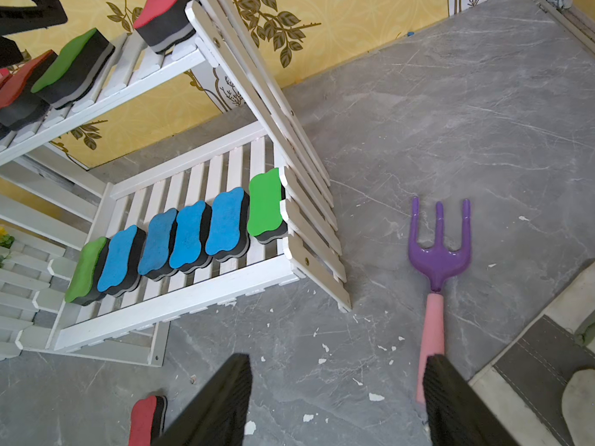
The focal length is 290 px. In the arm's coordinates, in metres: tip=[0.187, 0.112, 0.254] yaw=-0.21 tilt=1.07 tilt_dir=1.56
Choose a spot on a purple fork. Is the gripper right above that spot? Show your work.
Purple fork: pixel (438, 247)
Spot straight below the gripper: (416, 394)
Gap right in the picture ≈ 0.047 m
Gap up in the picture ≈ 0.143 m
Picture right, in the arm's axes = (cos(yaw), sin(yaw)) = (cos(-0.21), sin(-0.21)) = (0.978, -0.208)
Picture up, in the arm's axes = (-sin(yaw), cos(yaw)) = (0.208, 0.978)
Move = gap right × picture right + gap up × picture up = 0.047 × (0.978, -0.208) + 0.143 × (0.208, 0.978) = (0.076, 0.130) m
Target = tip + move = (0.187, 0.112) + (0.076, 0.130) = (0.263, 0.242) m
Distance to move = √(0.076² + 0.130²) = 0.151 m
Lined up (within 0.02 m)? 0.151 ≥ 0.02, so no
